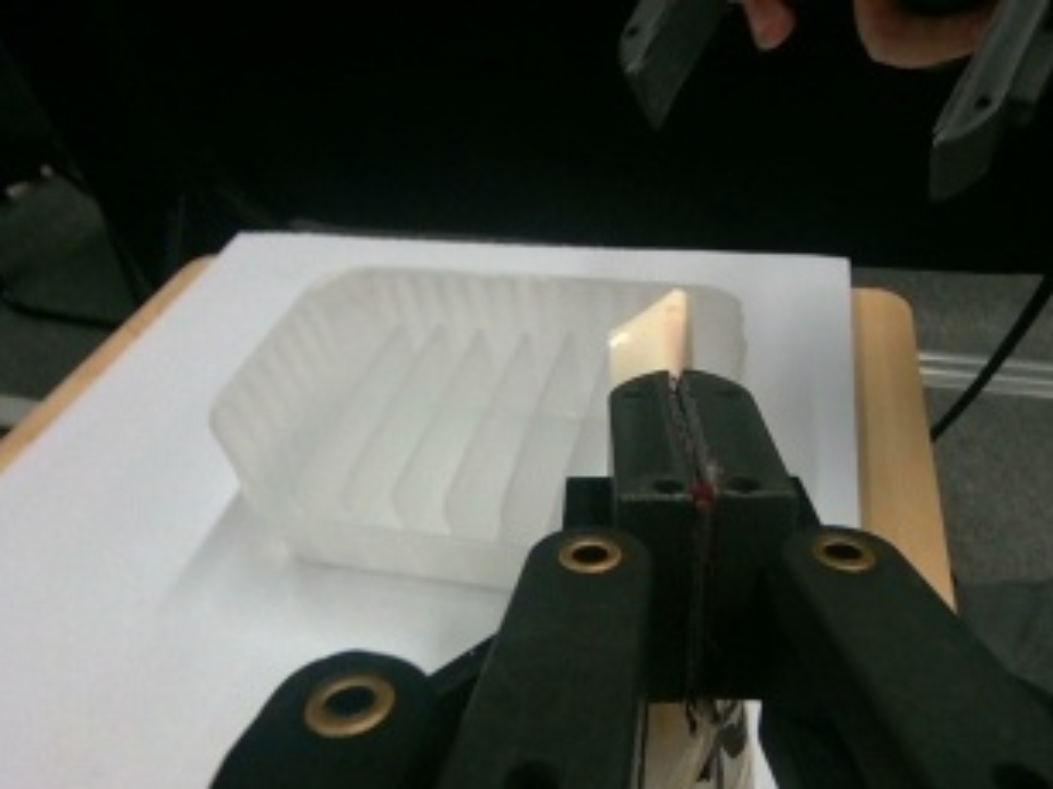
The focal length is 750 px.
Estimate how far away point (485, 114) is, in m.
1.18
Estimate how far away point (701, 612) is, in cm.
8.1
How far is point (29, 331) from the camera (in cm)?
165.1
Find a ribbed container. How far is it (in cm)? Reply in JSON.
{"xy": [409, 420], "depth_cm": 40.3}
